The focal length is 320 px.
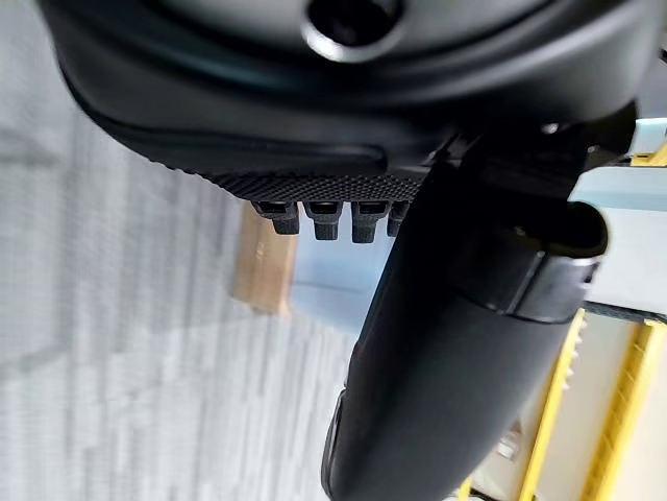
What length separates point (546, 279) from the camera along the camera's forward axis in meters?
0.06

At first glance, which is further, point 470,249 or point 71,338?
point 71,338

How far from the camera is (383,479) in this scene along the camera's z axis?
8.3cm

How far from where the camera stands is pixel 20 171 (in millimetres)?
476

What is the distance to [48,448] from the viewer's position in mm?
571

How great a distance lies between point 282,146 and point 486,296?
4.9 centimetres

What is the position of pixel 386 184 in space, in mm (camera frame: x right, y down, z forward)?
(10, -22, 87)

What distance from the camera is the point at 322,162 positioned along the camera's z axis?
65mm

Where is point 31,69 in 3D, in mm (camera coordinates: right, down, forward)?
(-476, -290, 459)

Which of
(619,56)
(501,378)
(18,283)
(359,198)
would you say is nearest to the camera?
(619,56)

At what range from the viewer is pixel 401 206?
130 mm

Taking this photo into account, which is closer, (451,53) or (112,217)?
(451,53)

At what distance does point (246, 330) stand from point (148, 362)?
0.946 feet

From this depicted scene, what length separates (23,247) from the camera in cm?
49.8

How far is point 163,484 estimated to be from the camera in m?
0.81

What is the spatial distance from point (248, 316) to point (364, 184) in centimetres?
94.4

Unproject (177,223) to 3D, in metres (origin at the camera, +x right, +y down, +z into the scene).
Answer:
(-0.385, -0.089, 0.707)

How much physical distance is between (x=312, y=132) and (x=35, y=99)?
2.196 feet

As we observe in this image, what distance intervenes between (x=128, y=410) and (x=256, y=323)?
384 millimetres

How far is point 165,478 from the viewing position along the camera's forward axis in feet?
2.67

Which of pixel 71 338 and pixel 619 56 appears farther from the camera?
pixel 71 338

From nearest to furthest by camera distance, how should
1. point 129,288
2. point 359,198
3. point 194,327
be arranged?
point 359,198 → point 129,288 → point 194,327

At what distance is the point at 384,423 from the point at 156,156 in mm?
79
